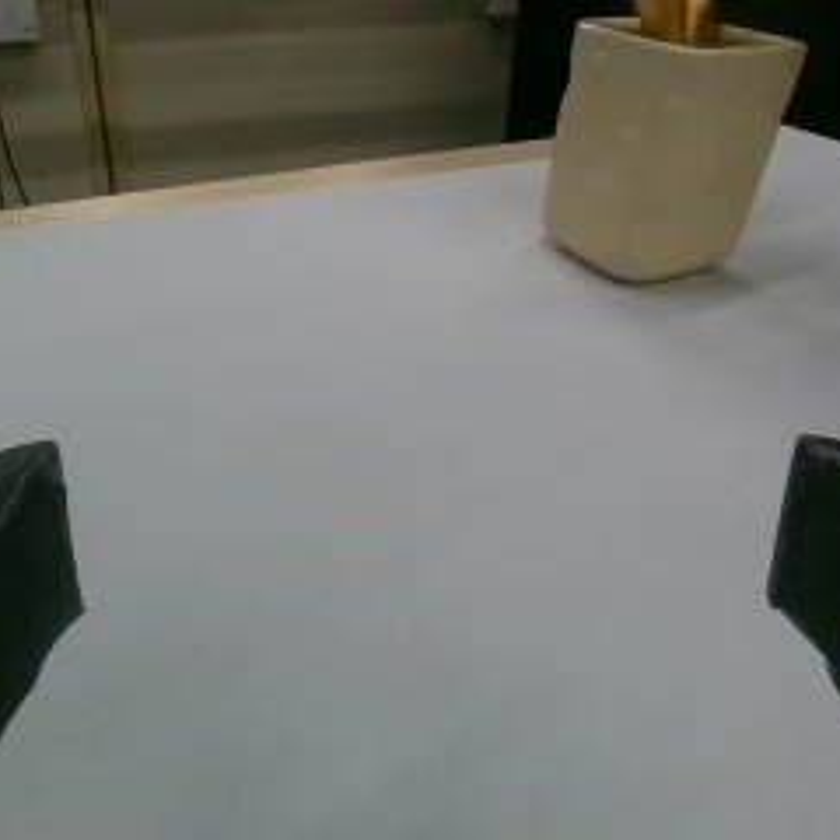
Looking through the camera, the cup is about 32.4 cm away.
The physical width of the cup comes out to 9.8 cm.
